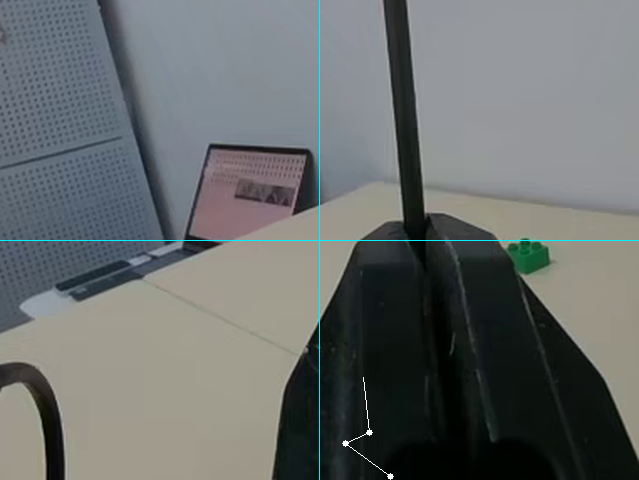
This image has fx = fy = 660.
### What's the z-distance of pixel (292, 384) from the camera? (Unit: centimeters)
Around 6.9 centimetres.

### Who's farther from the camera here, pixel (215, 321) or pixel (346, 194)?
Pixel (346, 194).

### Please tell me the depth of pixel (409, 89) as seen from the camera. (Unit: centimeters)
Around 9.4 centimetres.

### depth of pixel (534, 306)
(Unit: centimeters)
Around 7.2 centimetres.

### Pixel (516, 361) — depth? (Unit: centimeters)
Around 6.5 centimetres.

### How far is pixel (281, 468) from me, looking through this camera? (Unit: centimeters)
Around 6.3 centimetres.

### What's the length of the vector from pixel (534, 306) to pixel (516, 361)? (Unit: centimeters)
Around 1.0 centimetres.

